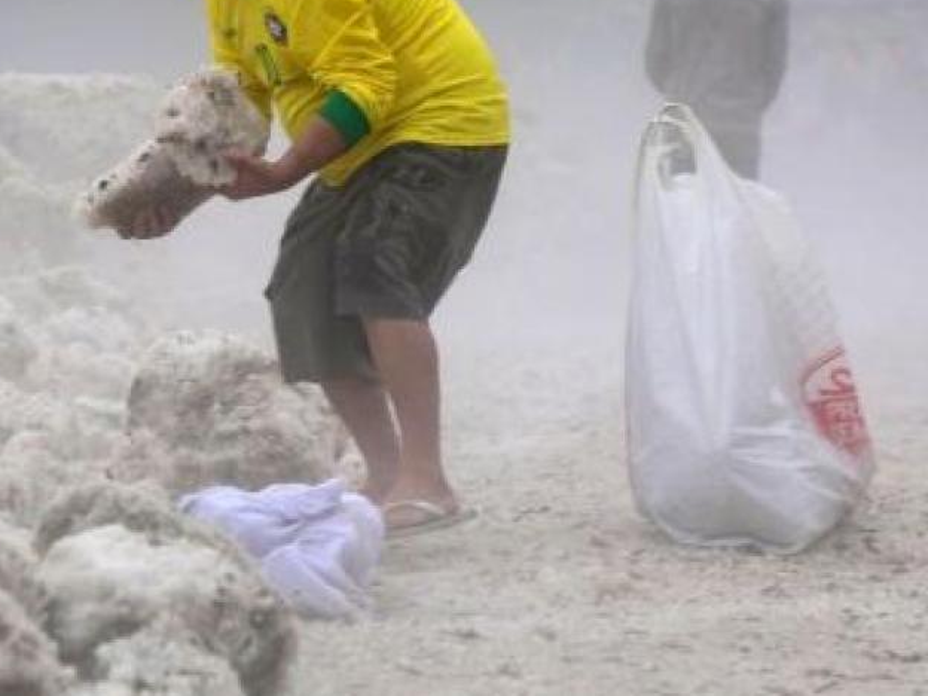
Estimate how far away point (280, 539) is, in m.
10.34
